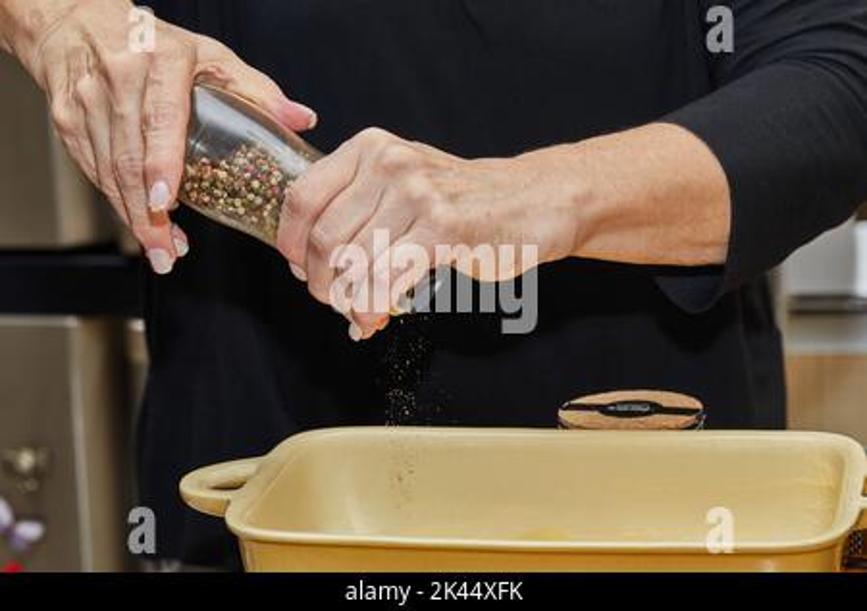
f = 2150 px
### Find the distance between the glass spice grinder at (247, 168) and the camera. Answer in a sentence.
The glass spice grinder at (247, 168) sits 1070 mm from the camera.

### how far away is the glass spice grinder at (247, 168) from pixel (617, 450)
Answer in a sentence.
The Euclidean distance from pixel (617, 450) to the glass spice grinder at (247, 168) measures 230 mm.

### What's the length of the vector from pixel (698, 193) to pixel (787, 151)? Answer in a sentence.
Pixel (698, 193) and pixel (787, 151) are 55 mm apart.

